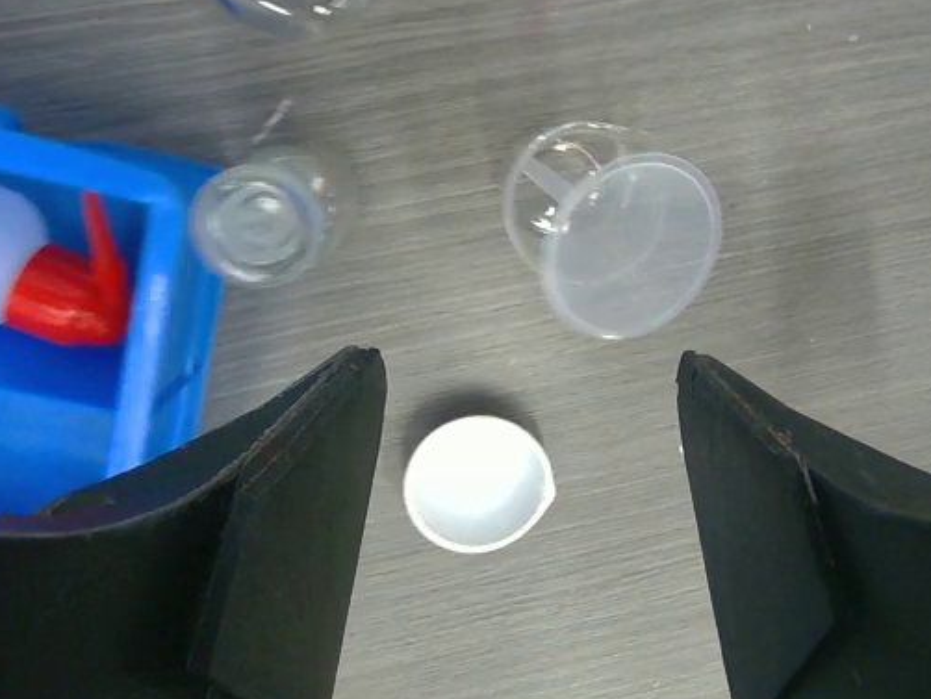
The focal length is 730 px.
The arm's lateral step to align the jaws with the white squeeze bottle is 0.186 m left.
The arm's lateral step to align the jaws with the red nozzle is 0.168 m left.
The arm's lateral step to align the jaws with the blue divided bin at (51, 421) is 0.210 m left.
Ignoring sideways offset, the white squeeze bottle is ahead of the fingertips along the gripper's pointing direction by 0.084 m.
